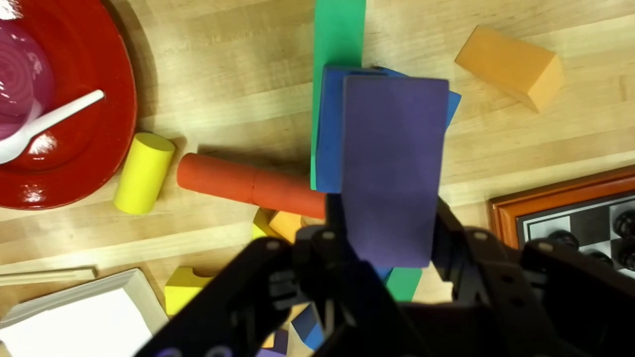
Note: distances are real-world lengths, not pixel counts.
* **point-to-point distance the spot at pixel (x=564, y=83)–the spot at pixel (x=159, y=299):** 0.498 m
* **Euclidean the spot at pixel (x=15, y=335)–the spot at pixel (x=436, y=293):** 0.484 m
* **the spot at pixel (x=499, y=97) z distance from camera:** 0.356 m
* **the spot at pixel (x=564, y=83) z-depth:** 0.351 m
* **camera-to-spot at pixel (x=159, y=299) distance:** 0.439 m
